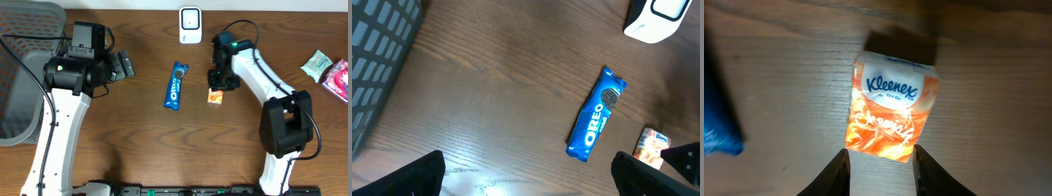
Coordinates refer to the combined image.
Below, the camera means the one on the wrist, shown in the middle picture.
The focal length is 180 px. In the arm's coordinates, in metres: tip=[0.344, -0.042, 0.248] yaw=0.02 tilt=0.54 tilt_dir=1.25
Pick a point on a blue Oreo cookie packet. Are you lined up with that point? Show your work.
Blue Oreo cookie packet: pixel (595, 115)
Spot straight below the gripper: (500, 121)
Offset right in the image ≈ 0.183 m
Offset up in the image ≈ 0.013 m
Image right, in the arm's axes = (cos(yaw), sin(yaw)) = (cos(0.02), sin(0.02)) = (1.000, 0.020)
Image up, in the arm's axes = (-sin(yaw), cos(yaw)) = (-0.020, 1.000)
Move = offset right · image right + offset up · image up = 0.183 · (1.000, 0.020) + 0.013 · (-0.020, 1.000) = (0.183, 0.017) m
Goal = tip + move = (0.344, -0.042) + (0.183, 0.017) = (0.527, -0.025) m
Distance to move = √(0.183² + 0.017²) = 0.184 m
Lined up (within 0.02 m)? 0.184 ≥ 0.02, so no
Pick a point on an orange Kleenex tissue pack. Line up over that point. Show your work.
Orange Kleenex tissue pack: pixel (650, 146)
Spot straight below the gripper: (500, 121)
Offset right in the image ≈ 0.321 m
Offset up in the image ≈ -0.054 m
Image right, in the arm's axes = (cos(yaw), sin(yaw)) = (cos(0.02), sin(0.02)) = (1.000, 0.020)
Image up, in the arm's axes = (-sin(yaw), cos(yaw)) = (-0.020, 1.000)
Move = offset right · image right + offset up · image up = 0.321 · (1.000, 0.020) + (-0.054) · (-0.020, 1.000) = (0.322, -0.048) m
Goal = tip + move = (0.344, -0.042) + (0.322, -0.048) = (0.666, -0.090) m
Distance to move = √(0.322² + (-0.048)²) = 0.326 m
Lined up to begin with (within 0.02 m)? 0.326 ≥ 0.02, so no
